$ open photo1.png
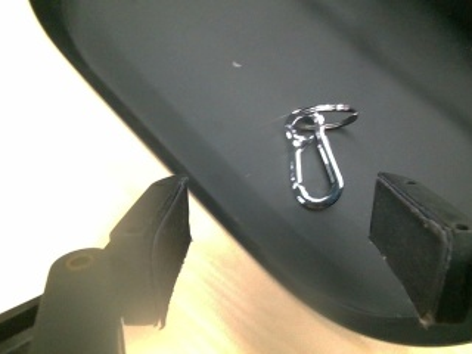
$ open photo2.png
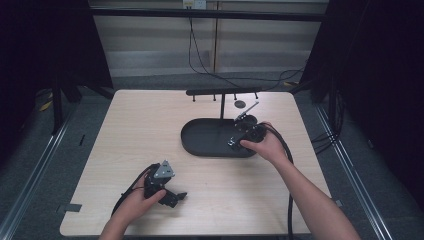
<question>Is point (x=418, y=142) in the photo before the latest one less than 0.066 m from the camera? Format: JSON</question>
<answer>{"result": false}</answer>
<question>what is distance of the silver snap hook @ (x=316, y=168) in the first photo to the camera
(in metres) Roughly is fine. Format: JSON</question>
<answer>{"result_m": 0.16}</answer>
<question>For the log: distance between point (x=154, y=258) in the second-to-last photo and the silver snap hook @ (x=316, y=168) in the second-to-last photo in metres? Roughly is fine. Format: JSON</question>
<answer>{"result_m": 0.11}</answer>
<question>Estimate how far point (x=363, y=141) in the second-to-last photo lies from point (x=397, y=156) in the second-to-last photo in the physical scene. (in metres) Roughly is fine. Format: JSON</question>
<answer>{"result_m": 0.02}</answer>
